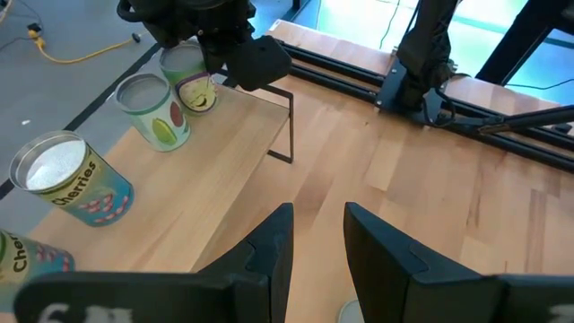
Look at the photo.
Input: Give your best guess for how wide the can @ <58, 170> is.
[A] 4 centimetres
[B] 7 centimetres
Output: B
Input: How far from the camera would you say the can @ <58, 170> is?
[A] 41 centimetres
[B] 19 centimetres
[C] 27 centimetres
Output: C
